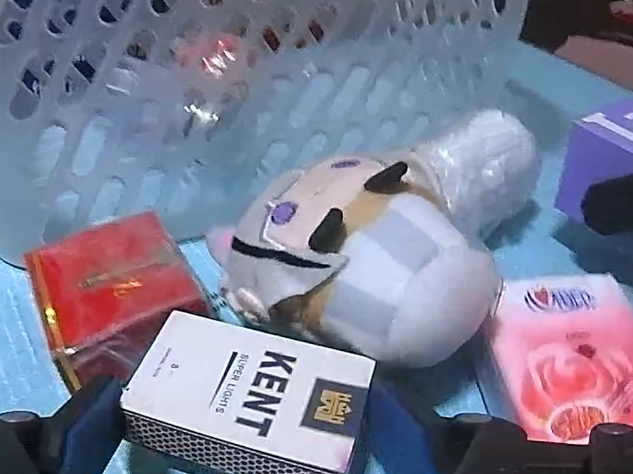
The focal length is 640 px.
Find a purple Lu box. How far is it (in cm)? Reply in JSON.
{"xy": [623, 156], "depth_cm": 18.9}
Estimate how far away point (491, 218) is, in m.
0.220
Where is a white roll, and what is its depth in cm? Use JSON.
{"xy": [486, 156], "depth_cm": 22.0}
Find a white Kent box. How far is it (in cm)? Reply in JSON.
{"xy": [252, 405], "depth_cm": 14.3}
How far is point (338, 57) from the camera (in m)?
0.220
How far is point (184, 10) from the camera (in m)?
0.187
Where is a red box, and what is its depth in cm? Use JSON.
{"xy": [115, 284], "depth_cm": 19.2}
